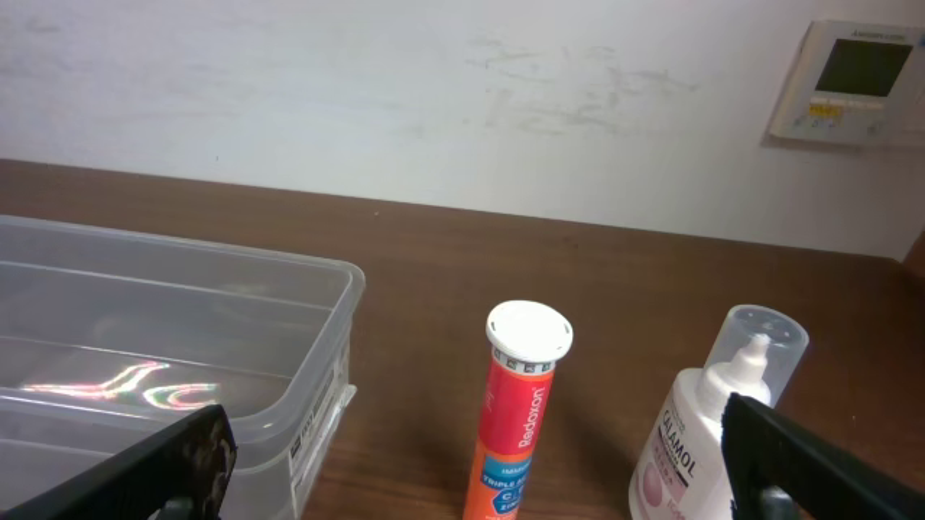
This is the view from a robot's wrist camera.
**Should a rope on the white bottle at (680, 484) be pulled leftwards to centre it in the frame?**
Yes

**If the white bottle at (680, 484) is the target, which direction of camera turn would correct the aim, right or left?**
Right

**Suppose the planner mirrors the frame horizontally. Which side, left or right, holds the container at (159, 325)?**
Right

